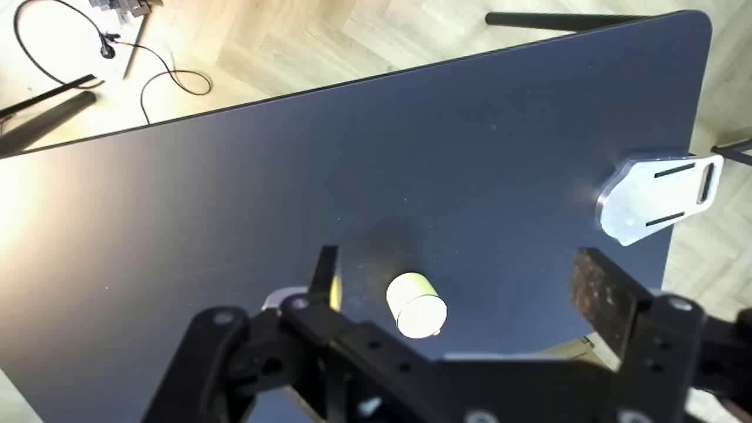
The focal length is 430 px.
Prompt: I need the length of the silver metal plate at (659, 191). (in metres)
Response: approx. 0.294 m

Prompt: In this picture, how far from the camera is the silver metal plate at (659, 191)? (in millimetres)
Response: approx. 888 mm

